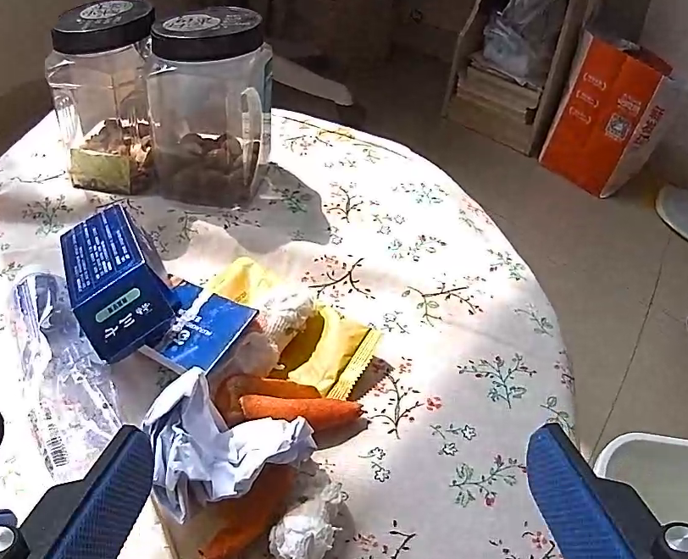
Question: Give me the depth of the spot at [540, 24]. (Unit: millimeters) Answer in a sentence.
Answer: The range from the camera to the spot at [540, 24] is 954 mm.

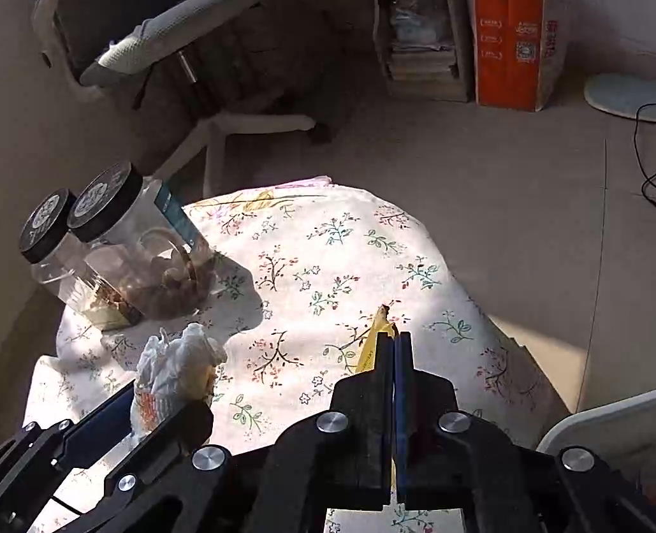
Question: Give me the depth of the spot at [317, 458]. (Unit: millimeters) Answer in a sentence.
Answer: The range from the camera to the spot at [317, 458] is 72 mm.

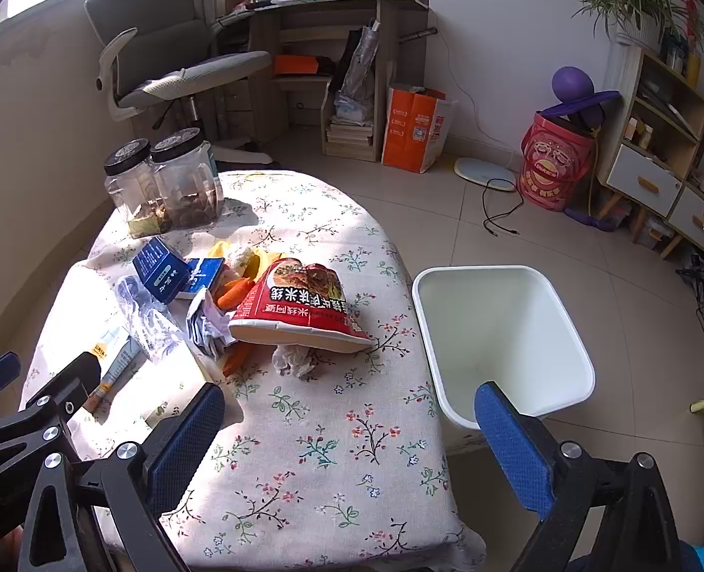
Question: Give me the depth of the spot at [195, 216]. (Unit: millimeters) Answer in a sentence.
Answer: The range from the camera to the spot at [195, 216] is 484 mm.

